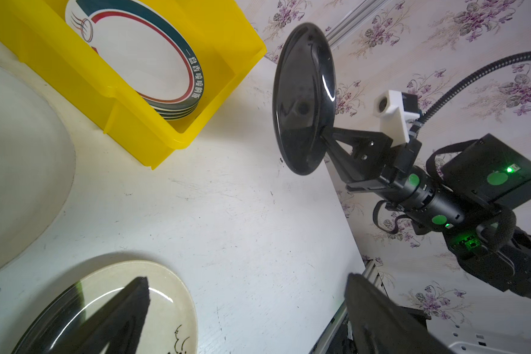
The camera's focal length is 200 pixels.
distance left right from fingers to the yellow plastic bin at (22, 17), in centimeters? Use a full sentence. For the fingers to line up with the yellow plastic bin at (22, 17), the hand should shift 17.5 cm to the left.
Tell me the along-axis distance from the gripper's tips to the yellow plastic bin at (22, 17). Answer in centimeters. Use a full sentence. In the pointing direction, the distance still to close between the jaws and the yellow plastic bin at (22, 17) is 13.3 cm.
